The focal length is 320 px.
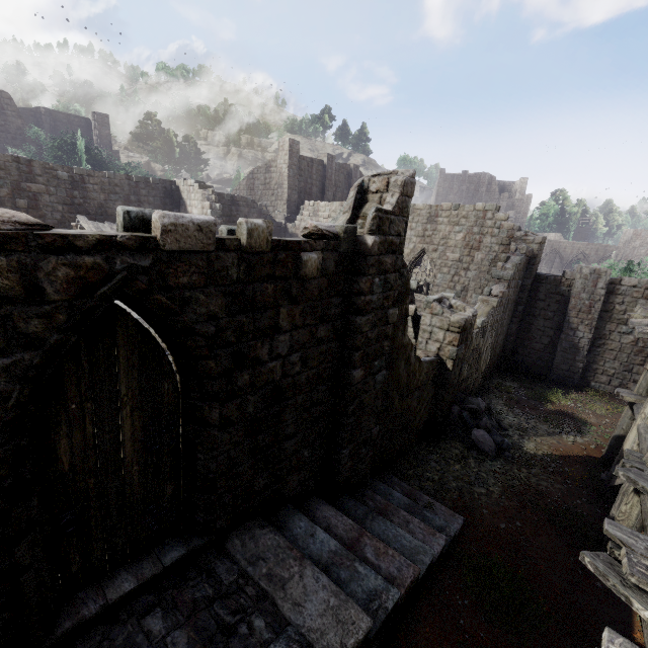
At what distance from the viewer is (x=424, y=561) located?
5.83m

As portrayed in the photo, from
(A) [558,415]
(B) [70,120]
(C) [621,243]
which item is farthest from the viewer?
(C) [621,243]

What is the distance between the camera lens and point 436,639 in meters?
5.45

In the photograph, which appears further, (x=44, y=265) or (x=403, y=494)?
(x=403, y=494)

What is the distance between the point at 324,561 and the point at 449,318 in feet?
25.3

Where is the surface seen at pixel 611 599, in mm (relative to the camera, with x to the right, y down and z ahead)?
(5665, 5445, 6395)

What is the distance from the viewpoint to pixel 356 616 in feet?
14.1

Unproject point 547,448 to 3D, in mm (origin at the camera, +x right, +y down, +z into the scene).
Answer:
(7913, 4396, 11484)

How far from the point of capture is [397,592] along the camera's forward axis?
4.82 metres

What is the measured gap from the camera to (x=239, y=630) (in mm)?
4098

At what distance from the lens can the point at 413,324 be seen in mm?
11852

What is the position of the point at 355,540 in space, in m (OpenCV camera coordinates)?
(0.58, 3.92, 5.88)

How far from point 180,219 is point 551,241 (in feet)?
224

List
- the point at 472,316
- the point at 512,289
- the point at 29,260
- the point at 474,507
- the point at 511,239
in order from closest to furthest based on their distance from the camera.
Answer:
the point at 29,260
the point at 474,507
the point at 472,316
the point at 512,289
the point at 511,239

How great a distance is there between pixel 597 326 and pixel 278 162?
25841 millimetres

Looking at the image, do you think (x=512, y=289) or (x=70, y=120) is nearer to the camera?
(x=512, y=289)

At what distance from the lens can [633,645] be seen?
11.7 feet

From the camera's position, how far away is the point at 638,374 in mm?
16688

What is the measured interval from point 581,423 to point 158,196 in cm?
2605

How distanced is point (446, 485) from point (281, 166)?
27.4 metres

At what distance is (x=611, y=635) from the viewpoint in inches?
143

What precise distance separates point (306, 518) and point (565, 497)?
786 centimetres

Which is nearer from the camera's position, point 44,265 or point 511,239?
point 44,265
